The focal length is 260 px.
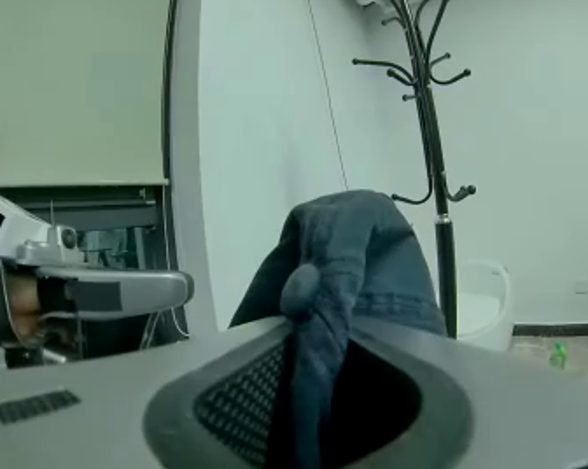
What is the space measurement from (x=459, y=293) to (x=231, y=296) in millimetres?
1260

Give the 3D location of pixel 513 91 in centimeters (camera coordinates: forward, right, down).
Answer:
(118.5, 138.2, -84.5)

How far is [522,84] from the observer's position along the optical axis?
3.729 feet

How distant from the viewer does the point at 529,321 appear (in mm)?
1348

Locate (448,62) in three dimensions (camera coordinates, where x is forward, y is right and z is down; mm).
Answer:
(1407, 1078, -1165)

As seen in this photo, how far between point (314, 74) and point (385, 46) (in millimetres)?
1030

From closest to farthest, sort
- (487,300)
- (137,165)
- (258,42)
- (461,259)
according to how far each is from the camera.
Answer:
(137,165), (258,42), (487,300), (461,259)

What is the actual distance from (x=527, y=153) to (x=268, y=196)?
156.7cm

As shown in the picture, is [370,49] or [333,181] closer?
[333,181]

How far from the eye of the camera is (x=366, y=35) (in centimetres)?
172.8

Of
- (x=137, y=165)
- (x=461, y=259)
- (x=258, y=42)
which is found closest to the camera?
(x=137, y=165)

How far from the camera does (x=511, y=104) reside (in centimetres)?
121.0

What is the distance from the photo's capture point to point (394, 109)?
173.7cm

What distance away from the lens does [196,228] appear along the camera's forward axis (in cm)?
81.2

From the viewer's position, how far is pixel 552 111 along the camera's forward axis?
105.9 centimetres

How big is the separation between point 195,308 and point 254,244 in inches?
11.89

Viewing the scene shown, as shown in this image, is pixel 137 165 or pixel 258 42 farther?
pixel 258 42

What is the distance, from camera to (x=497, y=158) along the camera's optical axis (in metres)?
1.34

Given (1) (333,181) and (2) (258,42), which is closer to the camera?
(2) (258,42)

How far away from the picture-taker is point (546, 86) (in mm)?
1041

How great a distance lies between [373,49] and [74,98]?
205.5 cm

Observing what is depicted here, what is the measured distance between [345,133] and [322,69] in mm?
384

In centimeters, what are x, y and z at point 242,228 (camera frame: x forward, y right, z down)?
(90.0, -17.6, -1.9)
